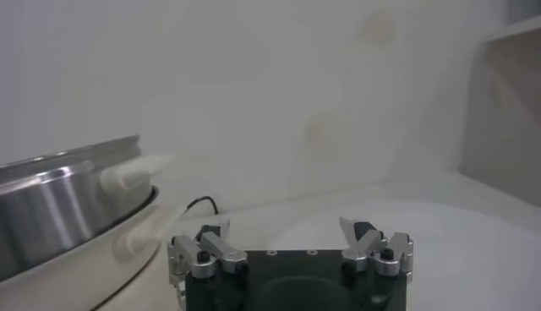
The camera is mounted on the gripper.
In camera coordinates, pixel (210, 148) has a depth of five hundred ninety-eight millimetres.
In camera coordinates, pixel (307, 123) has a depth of five hundred eighty-two millimetres.
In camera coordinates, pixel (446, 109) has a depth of five hundred seventy-three millimetres.
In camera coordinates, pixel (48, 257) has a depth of two hundred seven millimetres.
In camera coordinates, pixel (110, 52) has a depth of five hundred sixty-one millimetres.
